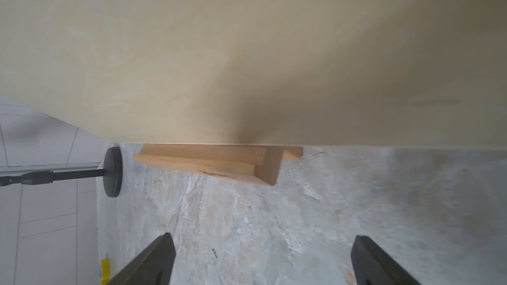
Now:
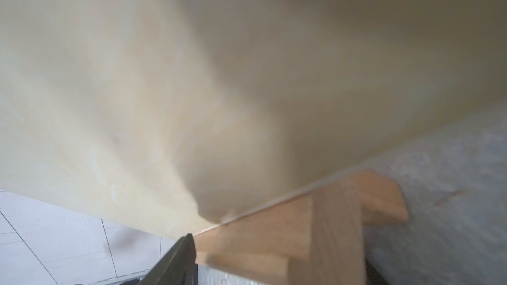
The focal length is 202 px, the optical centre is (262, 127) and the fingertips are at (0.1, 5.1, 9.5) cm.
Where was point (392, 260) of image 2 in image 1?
[287, 176]
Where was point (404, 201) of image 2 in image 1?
[301, 151]
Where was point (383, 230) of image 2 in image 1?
[287, 162]
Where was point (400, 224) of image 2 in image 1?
[296, 161]
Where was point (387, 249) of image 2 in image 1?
[286, 171]
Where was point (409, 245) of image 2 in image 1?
[296, 170]
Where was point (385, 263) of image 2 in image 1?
[283, 177]
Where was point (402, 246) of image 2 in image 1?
[293, 170]
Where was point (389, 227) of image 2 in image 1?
[290, 161]
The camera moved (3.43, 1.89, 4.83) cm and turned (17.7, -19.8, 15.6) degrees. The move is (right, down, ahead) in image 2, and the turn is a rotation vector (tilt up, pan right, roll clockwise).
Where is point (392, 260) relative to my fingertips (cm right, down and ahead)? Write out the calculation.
Same point in image 1: (287, 176)
Lens distortion: small
With the camera's turn undone = (287, 176) rotated by (-17.7, 19.8, -15.6) degrees = (400, 239)
Parallax in y = 239 − 260 = -21 px
Pixels from centre = 239 − 127 = 112 px
Depth = (focal length × move down − pixels from centre × move ahead) / parallax = (202 × 1.89 − 112 × 4.83) / (-21) = (381.78 − 540.96) / (-21) = -159.18 / (-21) = 7.6 cm
Right of the camera ≈ 4.9 cm
Down from the camera ≈ 4.6 cm
From the fingertips = (right, down, depth) − fingertips = (4.9, 4.6, 7.6) − (0.1, 5.1, 9.5) = (4.8, -0.5, -1.9) cm
Between the fingers? maybe
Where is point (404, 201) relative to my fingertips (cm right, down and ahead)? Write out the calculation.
Same point in image 1: (301, 151)
Lens distortion: small
With the camera's turn undone = (301, 151) rotated by (-17.7, 19.8, -15.6) degrees = (406, 202)
Parallax in x = 406 − 404 = 2 px, too small to triangulate
Depth ≈ 7.7 cm
Right of the camera ≈ 5.5 cm
Down from the camera ≈ 2.6 cm
From the fingertips = (right, down, depth) − fingertips = (5.5, 2.6, 7.7) − (0.1, 5.1, 9.5) = (5.4, -2.5, -1.8) cm
Between the fingers? no
